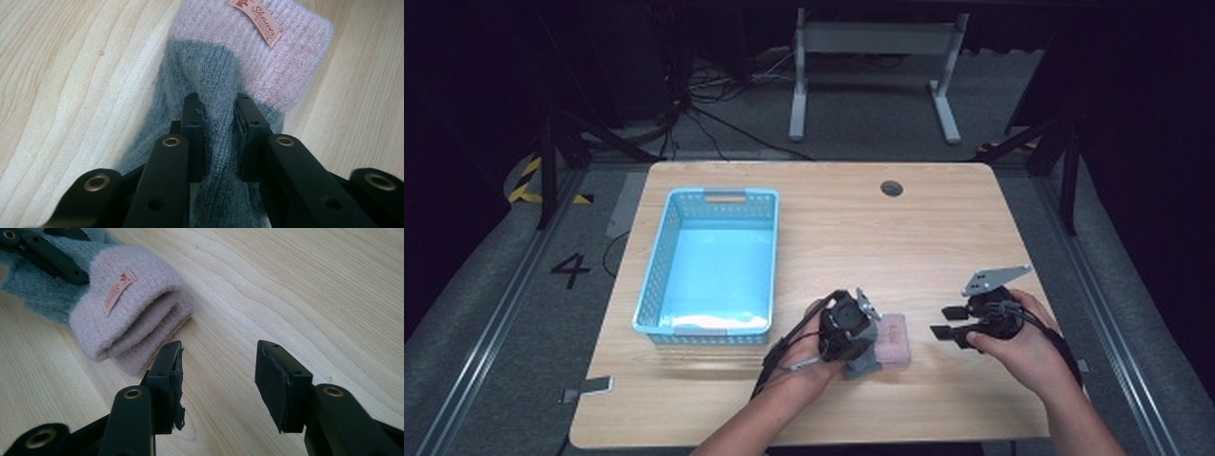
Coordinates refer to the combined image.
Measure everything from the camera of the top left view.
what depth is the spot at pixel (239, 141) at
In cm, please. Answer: 8.6 cm
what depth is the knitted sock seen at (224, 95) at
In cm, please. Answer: 9.0 cm
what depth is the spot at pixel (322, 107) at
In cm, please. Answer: 14.7 cm
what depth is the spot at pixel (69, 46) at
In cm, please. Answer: 14.8 cm
